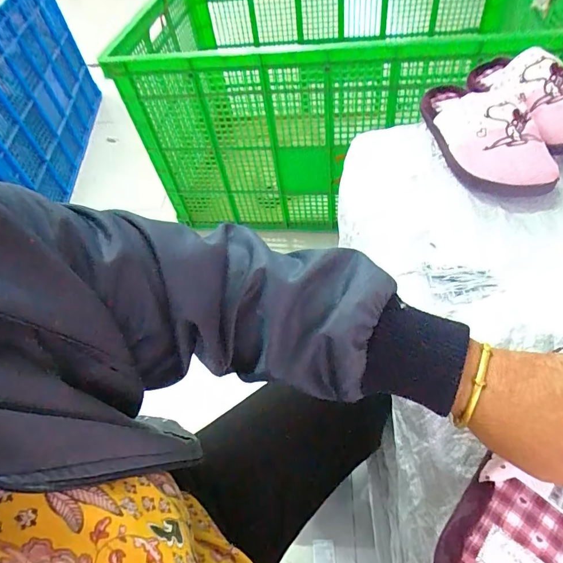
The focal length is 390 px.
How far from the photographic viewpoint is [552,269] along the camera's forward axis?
15.85 inches

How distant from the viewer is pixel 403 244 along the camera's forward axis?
45.1 cm

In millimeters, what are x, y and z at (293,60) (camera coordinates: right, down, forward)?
(24, -443, 781)

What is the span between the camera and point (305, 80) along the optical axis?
84.4 cm

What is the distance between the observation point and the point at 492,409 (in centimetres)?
24.4

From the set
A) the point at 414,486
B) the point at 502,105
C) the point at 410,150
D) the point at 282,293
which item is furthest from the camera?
the point at 410,150

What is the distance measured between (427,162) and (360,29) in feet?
4.475

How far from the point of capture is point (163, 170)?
109.1 centimetres

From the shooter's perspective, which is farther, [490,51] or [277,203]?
[277,203]

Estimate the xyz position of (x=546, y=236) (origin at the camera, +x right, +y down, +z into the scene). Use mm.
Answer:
(296, -51, 433)

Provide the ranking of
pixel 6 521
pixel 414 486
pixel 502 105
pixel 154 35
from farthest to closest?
pixel 154 35
pixel 502 105
pixel 414 486
pixel 6 521

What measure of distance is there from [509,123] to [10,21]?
5.014ft

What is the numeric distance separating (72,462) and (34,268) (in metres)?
0.089

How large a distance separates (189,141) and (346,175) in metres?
0.584

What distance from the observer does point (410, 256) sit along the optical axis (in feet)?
1.417

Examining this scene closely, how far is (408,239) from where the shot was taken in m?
0.452

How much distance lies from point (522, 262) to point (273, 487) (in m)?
0.377

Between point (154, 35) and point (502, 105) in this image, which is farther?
point (154, 35)

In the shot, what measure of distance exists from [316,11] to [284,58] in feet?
2.367

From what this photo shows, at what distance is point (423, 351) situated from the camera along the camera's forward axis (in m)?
0.275

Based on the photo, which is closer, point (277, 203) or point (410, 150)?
point (410, 150)

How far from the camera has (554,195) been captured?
0.456 metres

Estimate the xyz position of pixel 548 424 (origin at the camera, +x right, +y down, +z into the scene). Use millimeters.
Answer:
(158, 84, 230)
